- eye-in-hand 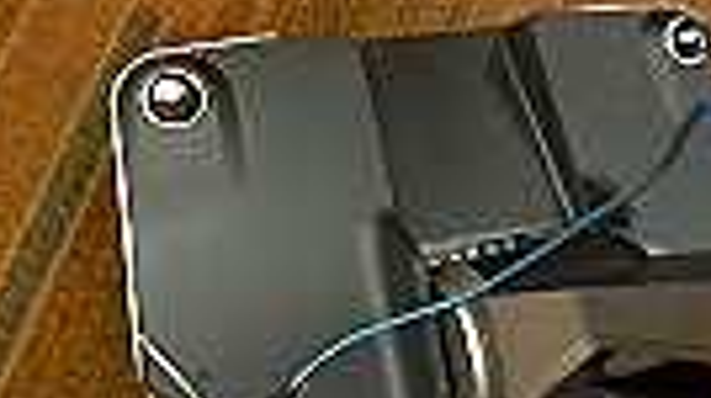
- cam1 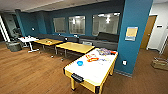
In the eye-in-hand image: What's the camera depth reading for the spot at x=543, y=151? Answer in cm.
49.7 centimeters or so.

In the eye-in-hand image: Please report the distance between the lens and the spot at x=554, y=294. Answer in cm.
Around 26.2 centimeters.

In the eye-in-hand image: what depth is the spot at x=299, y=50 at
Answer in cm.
Around 45.7 centimeters.

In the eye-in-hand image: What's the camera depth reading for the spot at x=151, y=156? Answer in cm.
Roughly 41.3 centimeters.

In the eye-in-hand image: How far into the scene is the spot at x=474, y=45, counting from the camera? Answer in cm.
Roughly 53.0 centimeters.

